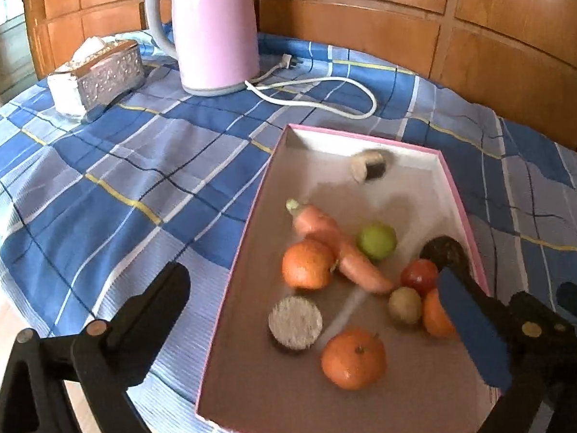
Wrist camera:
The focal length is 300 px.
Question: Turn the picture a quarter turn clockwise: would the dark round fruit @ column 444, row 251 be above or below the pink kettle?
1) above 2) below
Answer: 2

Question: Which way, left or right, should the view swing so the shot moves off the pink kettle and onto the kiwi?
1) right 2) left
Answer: 1

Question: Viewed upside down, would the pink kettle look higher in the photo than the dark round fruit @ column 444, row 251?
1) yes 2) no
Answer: 2

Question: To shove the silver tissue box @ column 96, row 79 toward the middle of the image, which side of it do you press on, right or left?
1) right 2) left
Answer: 2

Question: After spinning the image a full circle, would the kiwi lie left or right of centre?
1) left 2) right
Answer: 2

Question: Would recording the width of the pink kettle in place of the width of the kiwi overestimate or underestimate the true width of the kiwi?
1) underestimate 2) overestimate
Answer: 2

